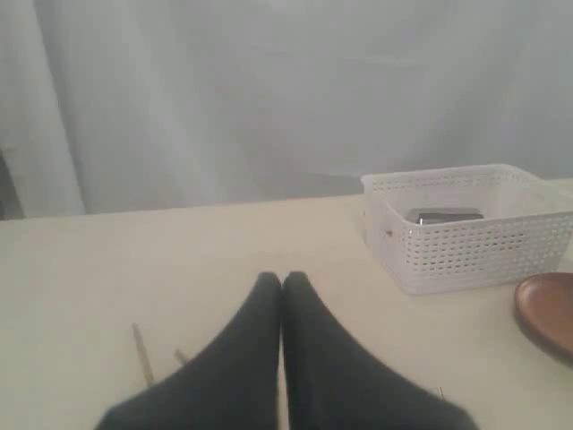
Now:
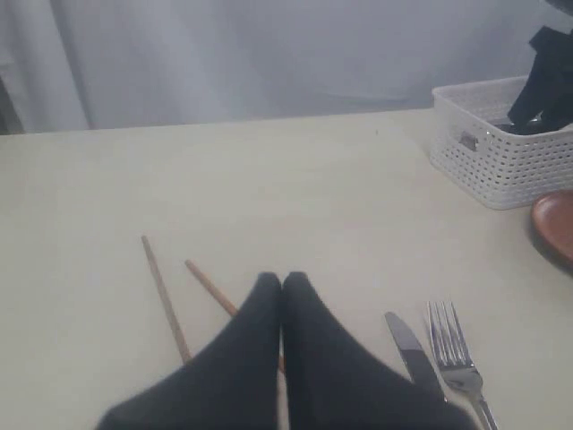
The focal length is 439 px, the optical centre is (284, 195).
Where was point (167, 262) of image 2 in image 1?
[158, 351]
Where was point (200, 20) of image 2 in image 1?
[198, 110]
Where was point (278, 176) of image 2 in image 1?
[270, 259]
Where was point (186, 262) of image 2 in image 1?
[177, 352]
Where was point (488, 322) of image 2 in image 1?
[480, 413]
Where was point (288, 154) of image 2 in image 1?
[280, 236]
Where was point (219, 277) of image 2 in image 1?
hidden
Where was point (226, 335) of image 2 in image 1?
on the gripper
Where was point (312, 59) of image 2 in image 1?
[302, 144]
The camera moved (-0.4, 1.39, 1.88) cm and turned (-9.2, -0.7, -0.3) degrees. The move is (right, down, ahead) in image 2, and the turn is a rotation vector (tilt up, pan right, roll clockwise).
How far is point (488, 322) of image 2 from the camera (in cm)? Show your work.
Match in image 1: (480, 413)
Lens distortion: small
Corrected for the turn = (480, 413) rotated by (9.2, 0.7, 0.3) degrees = (473, 333)
Disparity in x = 473 − 488 = -15 px
Pixels from centre = 473 − 284 = 189 px
Depth = (focal length × move right − pixels from centre × move ahead) ÷ disparity = (439 × (-0.4) − 189 × 1.88) ÷ (-15) = (-175.6 − 355.32) ÷ (-15) = -530.92 ÷ (-15) = 35.4 cm
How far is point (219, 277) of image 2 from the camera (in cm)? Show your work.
Match in image 1: hidden, so can't triangulate
Depth by eye ≈ 38.9 cm
